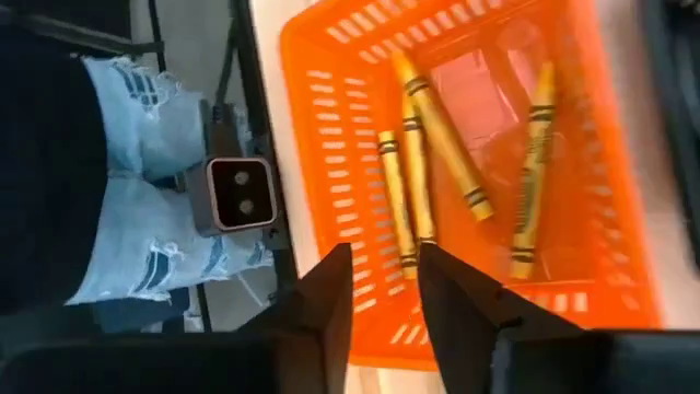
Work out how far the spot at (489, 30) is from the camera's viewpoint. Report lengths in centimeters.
The spot at (489, 30) sits about 16.2 cm away.
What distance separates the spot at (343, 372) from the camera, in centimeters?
It's 8.1 cm away.
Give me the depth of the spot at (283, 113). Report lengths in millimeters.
Looks like 238 mm.
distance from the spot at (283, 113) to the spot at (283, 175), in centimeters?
4.2 cm
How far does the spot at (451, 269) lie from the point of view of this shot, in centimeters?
8.4 cm.
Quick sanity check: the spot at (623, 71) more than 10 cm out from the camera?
Yep
